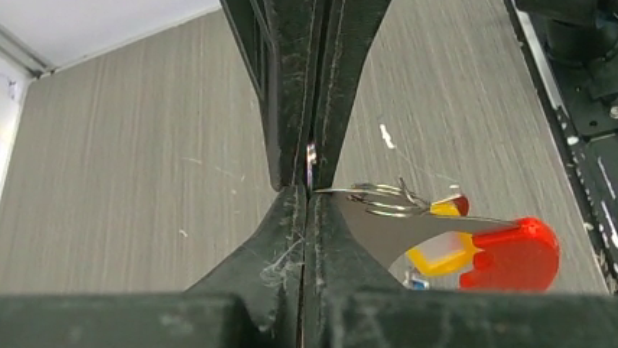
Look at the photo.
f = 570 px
Question: Is the target, the tag near [513, 256], left or right of where the fingers are?
Answer: Right.

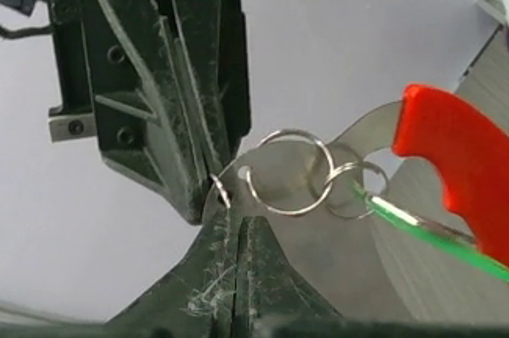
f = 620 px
Question: Is the target, the flat red oval tag near [281, 172], left or right of where the fingers are?
Answer: Right.

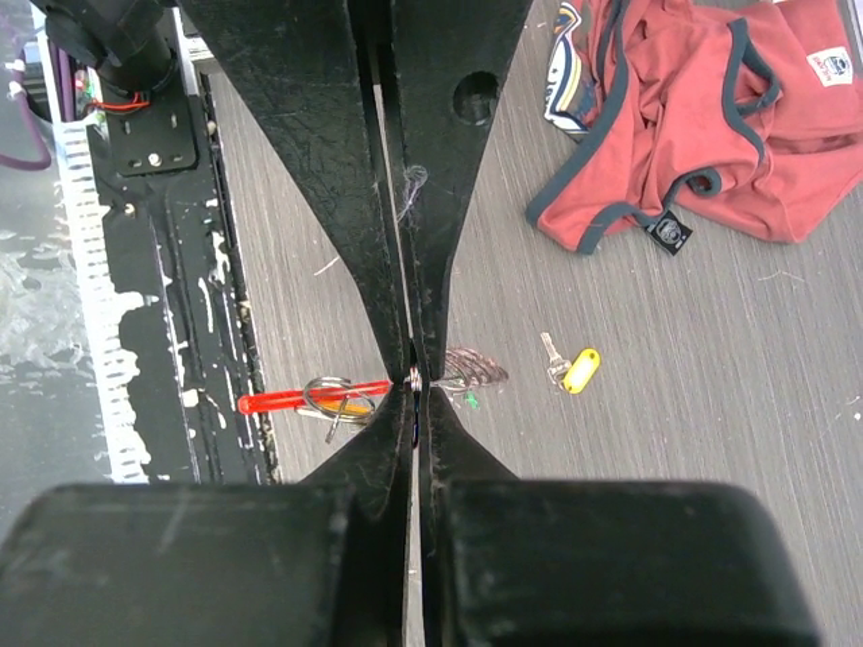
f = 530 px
Question: Is the target, the yellow-headed key near [580, 370], left or right of where the fingers are?
Answer: Right.

